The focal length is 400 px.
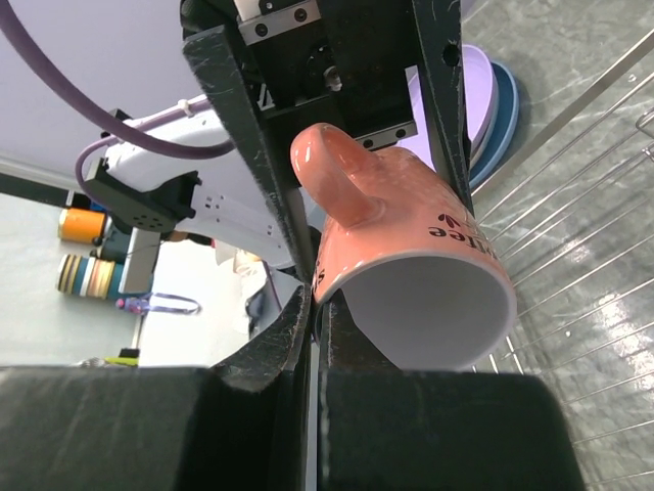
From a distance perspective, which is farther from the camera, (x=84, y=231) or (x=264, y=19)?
(x=84, y=231)

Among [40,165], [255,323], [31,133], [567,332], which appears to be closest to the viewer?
[567,332]

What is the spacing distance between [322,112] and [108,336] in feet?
9.942

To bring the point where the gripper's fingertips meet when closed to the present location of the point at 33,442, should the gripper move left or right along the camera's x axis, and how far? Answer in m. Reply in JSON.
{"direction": "left", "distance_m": 0.018}

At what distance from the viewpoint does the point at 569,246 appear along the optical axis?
0.404 metres

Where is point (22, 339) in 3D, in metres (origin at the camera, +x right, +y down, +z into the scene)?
(-1.937, 0.594, 2.468)

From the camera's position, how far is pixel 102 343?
8.823ft

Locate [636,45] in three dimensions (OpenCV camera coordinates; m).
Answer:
(0.290, -0.190, 0.383)

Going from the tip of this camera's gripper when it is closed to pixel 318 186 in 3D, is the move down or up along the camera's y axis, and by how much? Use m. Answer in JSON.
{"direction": "up", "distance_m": 0.036}

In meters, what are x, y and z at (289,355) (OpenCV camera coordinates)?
(-0.009, 0.023, 0.082)

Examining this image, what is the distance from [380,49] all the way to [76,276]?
3.097 meters

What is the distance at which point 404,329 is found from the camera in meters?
0.167

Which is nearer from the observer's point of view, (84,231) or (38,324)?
(38,324)

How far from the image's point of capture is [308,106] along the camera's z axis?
0.207m

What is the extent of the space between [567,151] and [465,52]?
0.197m

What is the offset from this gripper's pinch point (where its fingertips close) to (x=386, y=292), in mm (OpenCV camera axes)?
(27, 2, 19)

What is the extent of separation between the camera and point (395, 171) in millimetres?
159

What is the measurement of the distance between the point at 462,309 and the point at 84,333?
10.127 ft

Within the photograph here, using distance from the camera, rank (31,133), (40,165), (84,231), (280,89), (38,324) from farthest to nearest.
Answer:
1. (84,231)
2. (38,324)
3. (40,165)
4. (31,133)
5. (280,89)

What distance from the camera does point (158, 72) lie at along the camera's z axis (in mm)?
695

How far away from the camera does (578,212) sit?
0.404m

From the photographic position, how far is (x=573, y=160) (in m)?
0.424

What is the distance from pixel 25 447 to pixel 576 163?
489 millimetres

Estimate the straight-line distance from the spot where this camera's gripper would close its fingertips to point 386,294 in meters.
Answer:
0.033

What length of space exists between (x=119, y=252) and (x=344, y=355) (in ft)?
10.671

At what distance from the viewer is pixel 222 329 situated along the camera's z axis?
2.734 m

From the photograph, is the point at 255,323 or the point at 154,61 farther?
the point at 255,323
